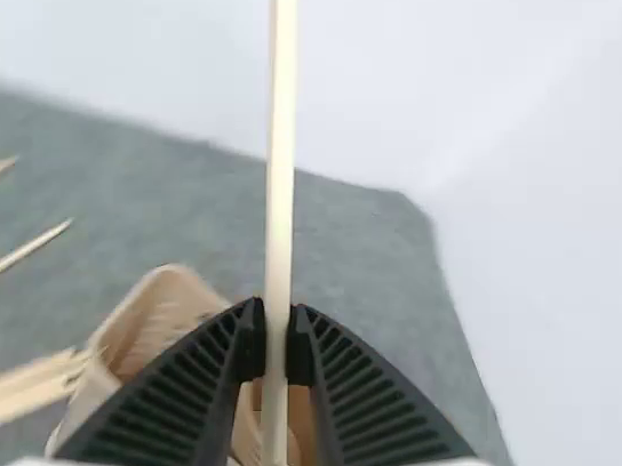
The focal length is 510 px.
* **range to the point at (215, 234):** 51.9cm.
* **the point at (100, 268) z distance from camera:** 43.6cm.
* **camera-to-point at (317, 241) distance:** 58.7cm.
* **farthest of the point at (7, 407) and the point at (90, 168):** The point at (90, 168).
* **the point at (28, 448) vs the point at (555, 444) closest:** The point at (28, 448).
